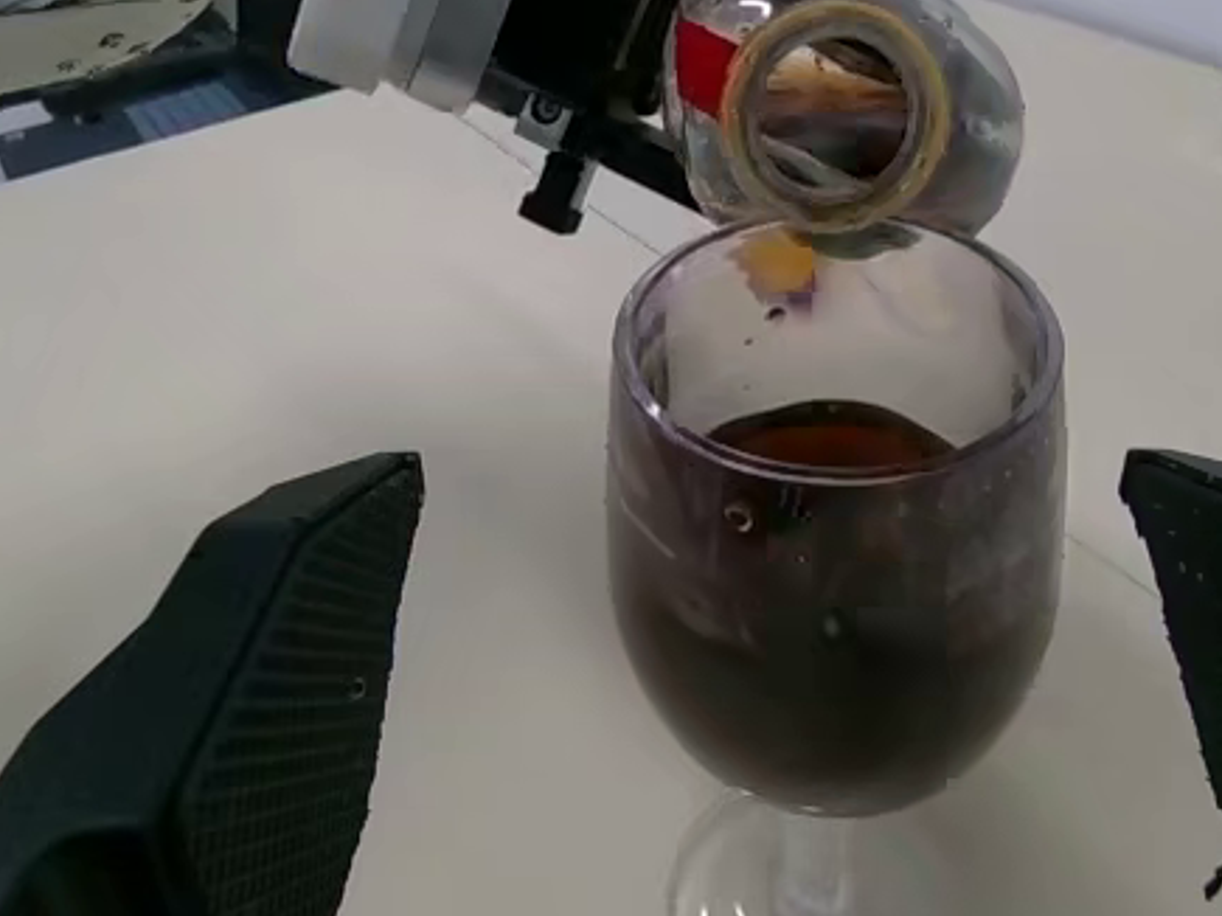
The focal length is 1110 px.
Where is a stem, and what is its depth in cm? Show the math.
Position in the image: (799, 866)
Edges: (776, 872), (849, 872)
Size in pixels = 849 - 776 = 73 px
True size ≈ 1.9 cm
Depth = focal length * true size / size in pixels = 1110 * 1.9 / 73 = 28.9 cm
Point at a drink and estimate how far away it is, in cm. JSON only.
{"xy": [835, 642], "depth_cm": 15.9}
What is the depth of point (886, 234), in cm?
17.7
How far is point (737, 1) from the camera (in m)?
0.166
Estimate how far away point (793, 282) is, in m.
0.182
